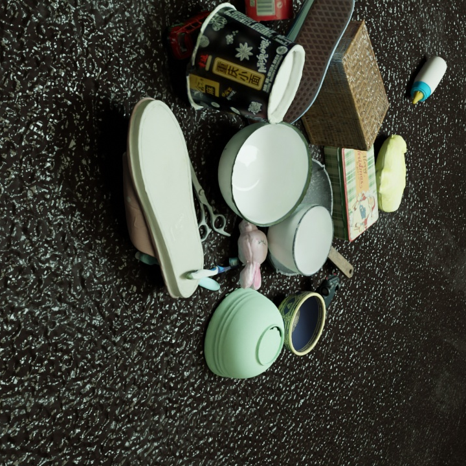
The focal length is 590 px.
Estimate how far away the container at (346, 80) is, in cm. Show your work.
Edge pixels: (366, 28), (310, 141)
True span ≈ 20.9 cm
Span in the image = √((366 - 310)² + (141 - 28)²) = 126 px
Depth = focal length · true span / span in the image = 590 · 20.9 / 126 = 97.9 cm
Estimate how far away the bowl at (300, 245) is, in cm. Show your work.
Edge pixels: (310, 205), (310, 276)
True span ≈ 11.2 cm
Span in the image = 276 - 205 = 71 px
Depth = focal length · true span / span in the image = 590 · 11.2 / 71 = 93.1 cm
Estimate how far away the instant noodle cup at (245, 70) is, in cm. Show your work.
Edge pixels: (193, 48), (299, 84)
True span ≈ 14.4 cm
Span in the image = √((299 - 193)² + (84 - 48)²) = 112 px
Depth = focal length · true span / span in the image = 590 · 14.4 / 112 = 75.9 cm
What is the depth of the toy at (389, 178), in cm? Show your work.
Edge pixels: (392, 134), (390, 212)
True span ≈ 16.6 cm
Span in the image = √((392 - 390)² + (212 - 134)²) = 78 px
Depth = focal length · true span / span in the image = 590 · 16.6 / 78 = 125.6 cm
